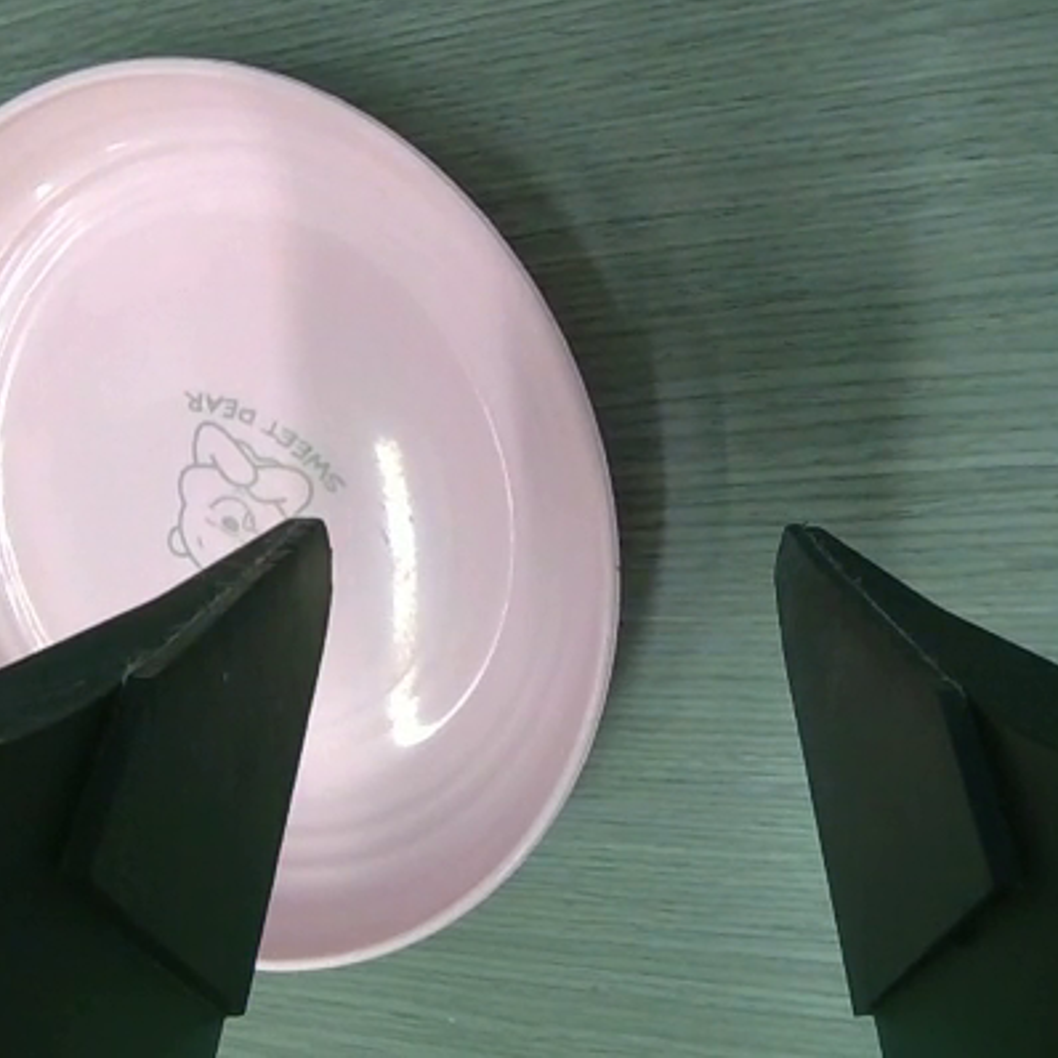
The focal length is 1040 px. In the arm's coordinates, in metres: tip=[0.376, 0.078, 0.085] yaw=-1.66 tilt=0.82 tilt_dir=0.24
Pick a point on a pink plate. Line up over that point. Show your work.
Pink plate: at (176, 312)
Spot straight below the gripper: (661, 475)
Error right in the picture ≈ -0.112 m
Error up in the picture ≈ 0.032 m
Picture right, in the arm's axes = (cos(yaw), sin(yaw)) = (cos(-1.66), sin(-1.66)) = (-0.089, -0.996)
Picture up, in the arm's axes = (-sin(yaw), cos(yaw)) = (0.996, -0.089)
Move = error right × picture right + error up × picture up = -0.112 × (-0.089, -0.996) + 0.032 × (0.996, -0.089) = (0.042, 0.109) m
Target = tip + move = (0.376, 0.078) + (0.042, 0.109) = (0.418, 0.187) m
Distance to move = √(0.042² + 0.109²) = 0.117 m
Lined up to begin with (within 0.02 m)? 0.117 ≥ 0.02, so no
